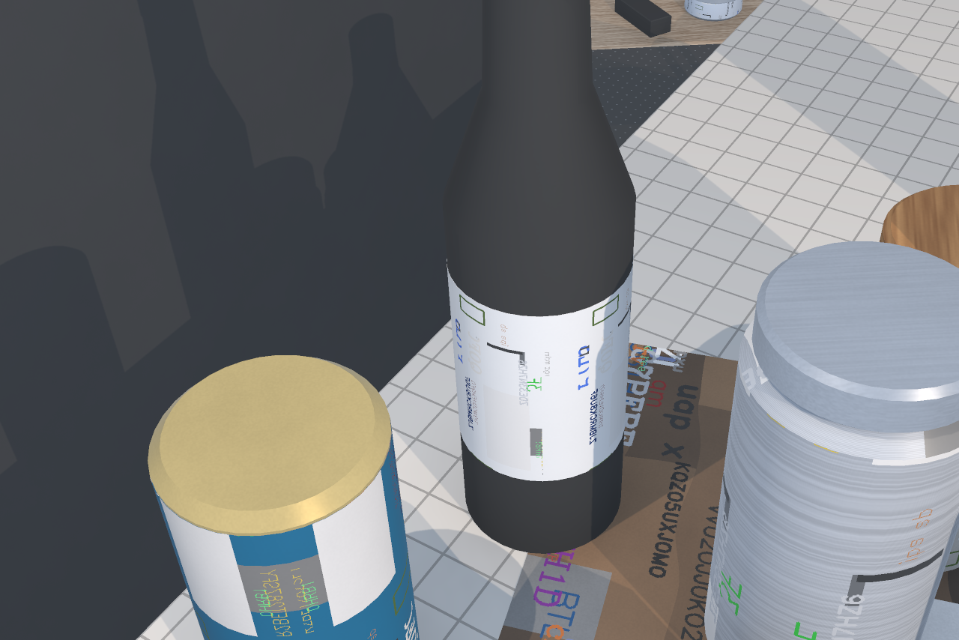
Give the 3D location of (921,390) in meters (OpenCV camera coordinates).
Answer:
(0.107, 0.017, 0.290)

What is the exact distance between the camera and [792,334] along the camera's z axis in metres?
0.306

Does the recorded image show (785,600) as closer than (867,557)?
No

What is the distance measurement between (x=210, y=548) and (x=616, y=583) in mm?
171

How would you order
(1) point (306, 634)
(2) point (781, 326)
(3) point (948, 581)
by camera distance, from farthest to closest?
1. (3) point (948, 581)
2. (1) point (306, 634)
3. (2) point (781, 326)

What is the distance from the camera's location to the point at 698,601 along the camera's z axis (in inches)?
16.62

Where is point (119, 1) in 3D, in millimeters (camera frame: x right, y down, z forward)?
(-185, -163, 617)

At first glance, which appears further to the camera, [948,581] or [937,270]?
[948,581]

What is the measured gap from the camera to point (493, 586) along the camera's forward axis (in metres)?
0.431

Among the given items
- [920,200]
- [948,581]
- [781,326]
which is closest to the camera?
[781,326]

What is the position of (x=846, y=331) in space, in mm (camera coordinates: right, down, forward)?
(93, 3, 306)

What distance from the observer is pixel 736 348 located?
51.9 centimetres

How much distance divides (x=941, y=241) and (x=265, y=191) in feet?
1.634

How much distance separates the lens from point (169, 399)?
2.488ft

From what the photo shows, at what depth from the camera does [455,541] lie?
1.466ft

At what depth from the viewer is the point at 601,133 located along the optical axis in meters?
0.348

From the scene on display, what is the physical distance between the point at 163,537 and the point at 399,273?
0.276m

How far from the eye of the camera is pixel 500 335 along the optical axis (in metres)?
0.374

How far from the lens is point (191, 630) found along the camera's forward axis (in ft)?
1.386

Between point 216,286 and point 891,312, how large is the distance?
52.6 cm

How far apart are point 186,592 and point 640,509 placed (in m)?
0.170
